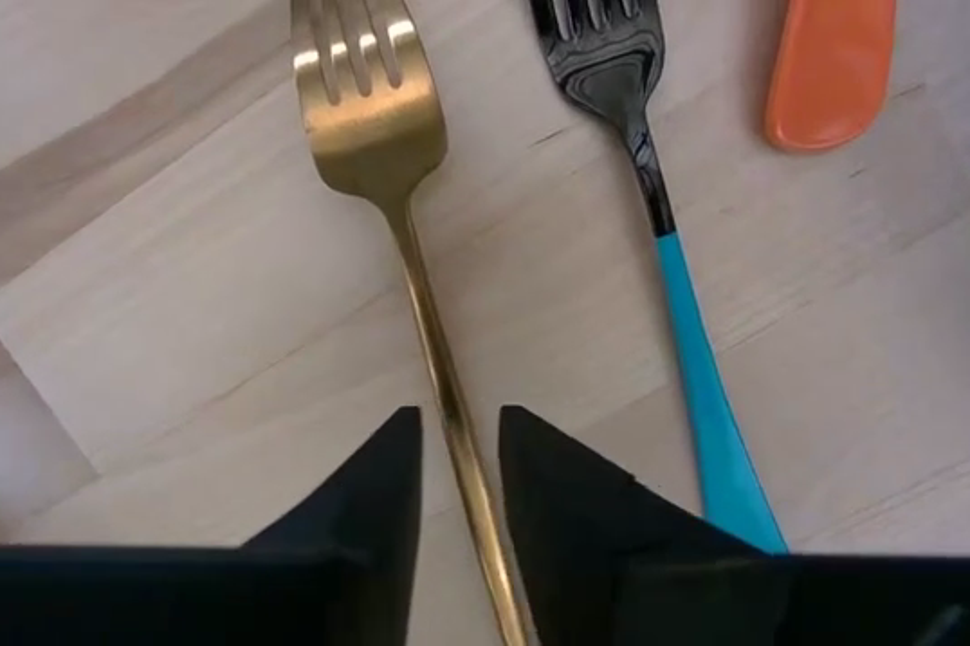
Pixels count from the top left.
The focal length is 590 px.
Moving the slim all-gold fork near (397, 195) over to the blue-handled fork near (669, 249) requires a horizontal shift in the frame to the right.
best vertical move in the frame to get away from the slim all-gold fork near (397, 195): down
